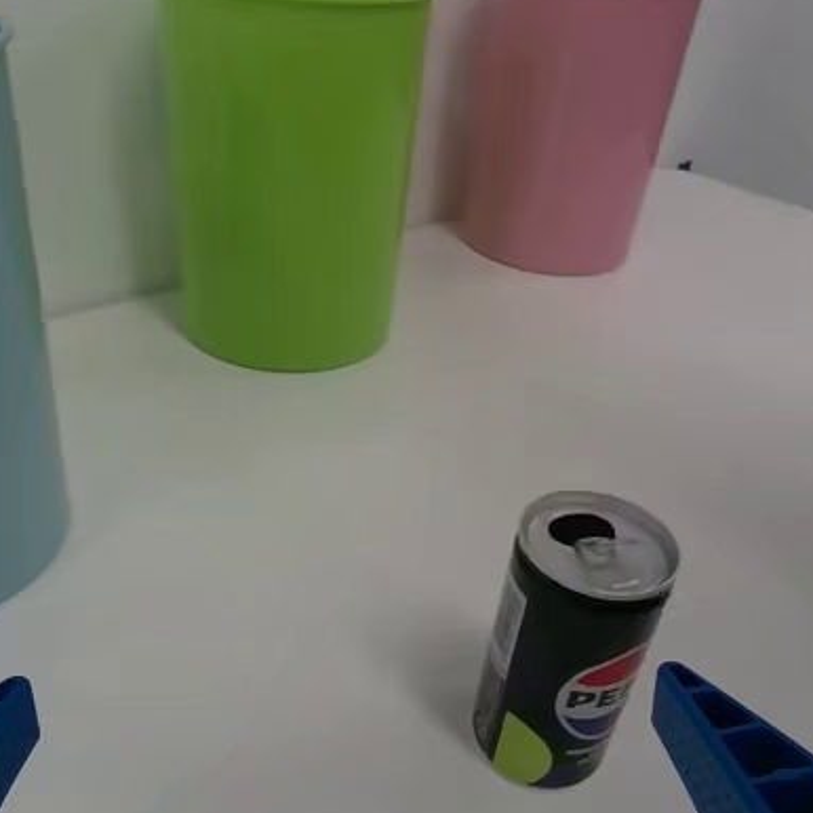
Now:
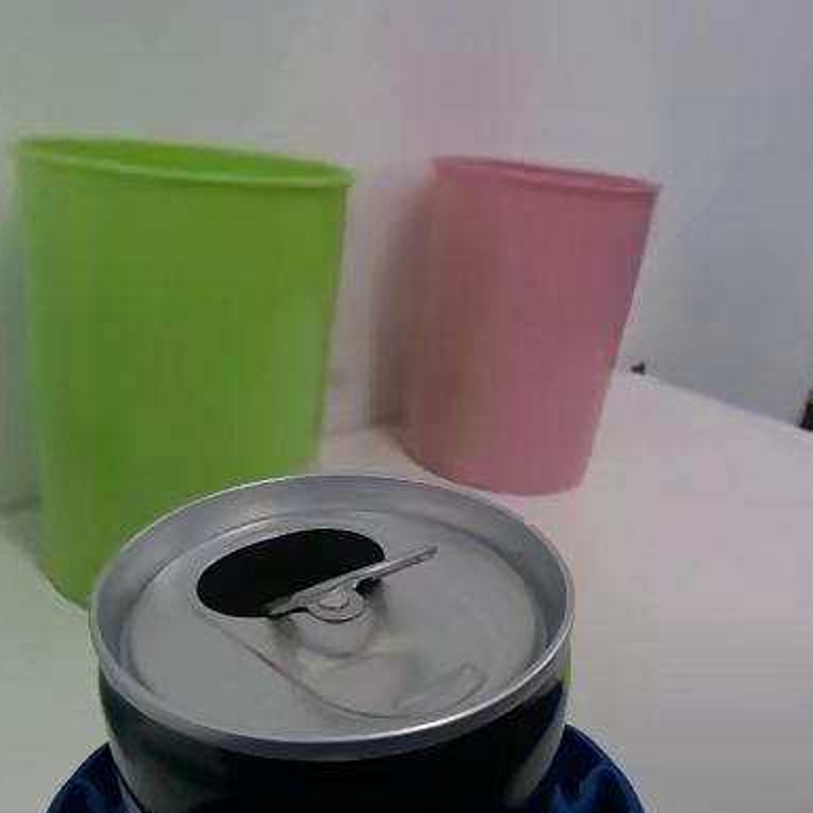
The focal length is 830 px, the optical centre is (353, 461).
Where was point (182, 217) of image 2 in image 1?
[307, 35]
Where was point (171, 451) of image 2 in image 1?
[296, 229]
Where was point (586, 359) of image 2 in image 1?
[630, 151]
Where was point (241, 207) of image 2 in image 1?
[352, 24]
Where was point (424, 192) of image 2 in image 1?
out of view
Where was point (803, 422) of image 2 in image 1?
out of view
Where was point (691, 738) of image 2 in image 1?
[694, 445]
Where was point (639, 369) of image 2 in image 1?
[685, 166]
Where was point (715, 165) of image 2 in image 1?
out of view
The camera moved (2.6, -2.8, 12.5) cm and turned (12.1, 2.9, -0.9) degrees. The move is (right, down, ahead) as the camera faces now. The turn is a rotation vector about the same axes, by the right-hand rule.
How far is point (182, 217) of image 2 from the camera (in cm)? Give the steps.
Match in image 1: (307, 35)
Lens distortion: small
Without the rotation = (307, 35) rotated by (-12.1, -2.9, 0.9) degrees = (275, 236)
Parallax in x = 275 - 182 = 93 px
Pixels from centre = 275 - 353 = -78 px
Depth = (focal length × move right - pixels from centre × move ahead) / parallax = (830 × 2.6 - (-78) × 12.5) / 93 = (2158 - (-975)) / 93 = 3133 / 93 = 33.7 cm
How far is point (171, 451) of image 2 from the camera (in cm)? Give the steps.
Match in image 1: (296, 229)
Lens distortion: small
Without the rotation = (296, 229) rotated by (-12.1, -2.9, 0.9) degrees = (258, 408)
Parallax in x = 258 - 171 = 87 px
Pixels from centre = 258 - 353 = -95 px
Depth = (focal length × move right - pixels from centre × move ahead) / parallax = (830 × 2.6 - (-95) × 12.5) / 87 = (2158 - (-1187.5)) / 87 = 3345.5 / 87 = 38.5 cm
